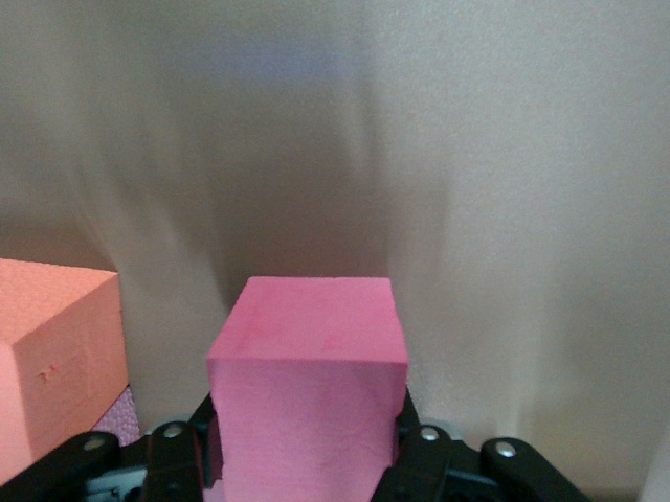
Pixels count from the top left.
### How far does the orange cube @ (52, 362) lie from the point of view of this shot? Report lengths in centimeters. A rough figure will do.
14cm

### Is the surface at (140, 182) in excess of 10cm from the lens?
yes

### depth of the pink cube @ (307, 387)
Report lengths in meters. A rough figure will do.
0.11m

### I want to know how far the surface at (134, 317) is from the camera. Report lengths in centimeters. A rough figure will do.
18cm

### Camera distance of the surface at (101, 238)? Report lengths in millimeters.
171mm

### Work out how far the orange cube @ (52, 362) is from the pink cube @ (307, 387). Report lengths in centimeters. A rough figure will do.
10cm

